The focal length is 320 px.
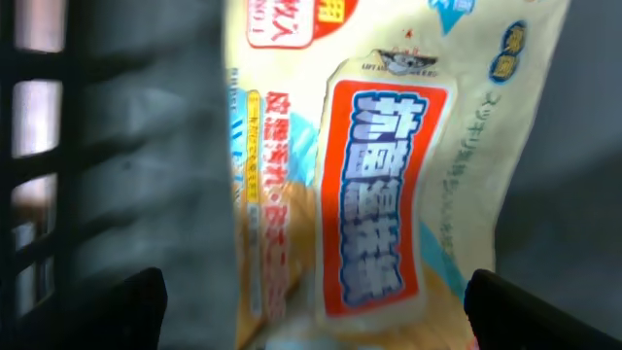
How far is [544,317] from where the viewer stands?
0.063 m

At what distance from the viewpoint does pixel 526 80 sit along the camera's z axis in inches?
4.46

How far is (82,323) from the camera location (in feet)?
0.215

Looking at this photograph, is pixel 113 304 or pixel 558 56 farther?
pixel 558 56

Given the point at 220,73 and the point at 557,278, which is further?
the point at 557,278

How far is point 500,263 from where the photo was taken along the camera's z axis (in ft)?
0.495

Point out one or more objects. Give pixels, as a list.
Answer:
- cream-and-orange crinkly snack packet [378, 175]

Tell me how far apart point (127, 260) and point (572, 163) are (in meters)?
0.196

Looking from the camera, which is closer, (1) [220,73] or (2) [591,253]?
(1) [220,73]

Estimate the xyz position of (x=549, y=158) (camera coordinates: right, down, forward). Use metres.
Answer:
(0.105, -0.007, 0.139)

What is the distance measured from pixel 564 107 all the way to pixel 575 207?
49 mm

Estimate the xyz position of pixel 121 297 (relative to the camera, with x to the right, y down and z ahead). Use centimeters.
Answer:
(-4.7, 3.0, 7.7)

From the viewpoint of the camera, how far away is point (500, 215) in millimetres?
142

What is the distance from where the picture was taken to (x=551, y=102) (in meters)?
0.133

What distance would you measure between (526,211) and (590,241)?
3.9cm

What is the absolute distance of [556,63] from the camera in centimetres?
12.8

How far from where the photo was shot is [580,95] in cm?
13.3

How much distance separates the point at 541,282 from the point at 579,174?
56 mm
